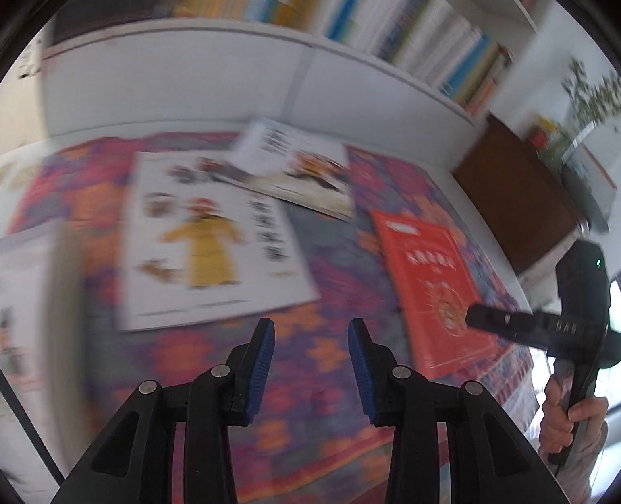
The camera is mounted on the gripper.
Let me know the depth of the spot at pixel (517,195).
44.7 centimeters

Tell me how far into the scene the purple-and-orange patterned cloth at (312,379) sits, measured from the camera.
17.8 centimeters

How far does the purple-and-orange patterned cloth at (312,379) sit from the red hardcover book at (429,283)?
19.4 centimeters

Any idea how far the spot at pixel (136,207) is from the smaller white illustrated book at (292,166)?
20.6 centimeters

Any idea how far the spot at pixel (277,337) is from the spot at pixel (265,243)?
9.2 centimeters

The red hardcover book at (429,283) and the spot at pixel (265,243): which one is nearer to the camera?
the spot at pixel (265,243)

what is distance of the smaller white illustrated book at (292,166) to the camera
32.4 centimeters

